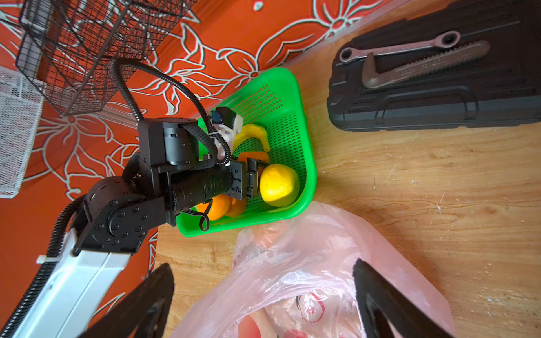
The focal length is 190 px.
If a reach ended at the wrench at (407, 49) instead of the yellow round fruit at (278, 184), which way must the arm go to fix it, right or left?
left

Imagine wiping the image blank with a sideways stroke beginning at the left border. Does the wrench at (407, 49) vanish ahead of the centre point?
no

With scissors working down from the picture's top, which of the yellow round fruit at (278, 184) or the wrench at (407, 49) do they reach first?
the wrench

